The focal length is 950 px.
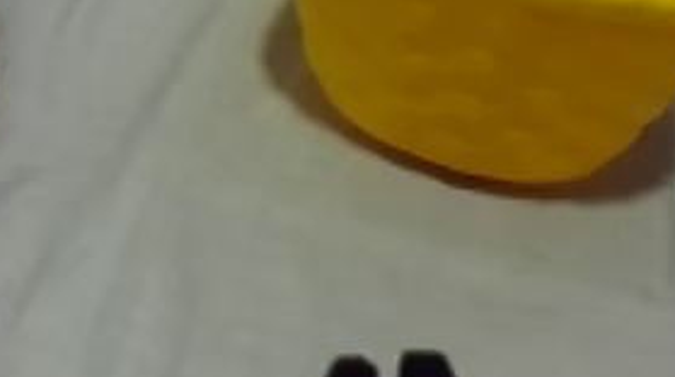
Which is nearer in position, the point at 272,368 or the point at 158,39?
the point at 272,368

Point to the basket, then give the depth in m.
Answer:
(504, 59), 0.308 m

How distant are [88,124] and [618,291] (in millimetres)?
213

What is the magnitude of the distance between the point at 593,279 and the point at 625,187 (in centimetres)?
5.5

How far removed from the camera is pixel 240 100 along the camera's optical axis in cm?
38.0

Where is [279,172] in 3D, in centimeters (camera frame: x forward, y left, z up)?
(35.6, 2.2, 0.6)

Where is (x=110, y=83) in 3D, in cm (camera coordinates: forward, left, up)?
(37.5, 9.3, 4.3)

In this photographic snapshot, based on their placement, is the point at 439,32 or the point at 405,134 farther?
the point at 405,134

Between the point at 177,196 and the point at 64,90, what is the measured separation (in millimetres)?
73

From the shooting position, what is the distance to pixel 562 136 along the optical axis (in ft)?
1.109

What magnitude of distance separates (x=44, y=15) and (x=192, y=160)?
0.110 meters

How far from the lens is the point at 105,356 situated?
0.291 metres

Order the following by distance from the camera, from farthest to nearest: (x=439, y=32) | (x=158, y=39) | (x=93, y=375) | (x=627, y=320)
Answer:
(x=158, y=39) > (x=627, y=320) > (x=439, y=32) > (x=93, y=375)

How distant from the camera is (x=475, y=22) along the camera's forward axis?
0.300m

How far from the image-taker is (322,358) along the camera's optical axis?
0.996ft

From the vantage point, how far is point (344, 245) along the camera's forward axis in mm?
337

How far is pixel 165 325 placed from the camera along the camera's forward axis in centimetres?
30.3

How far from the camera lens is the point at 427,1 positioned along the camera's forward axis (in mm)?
300
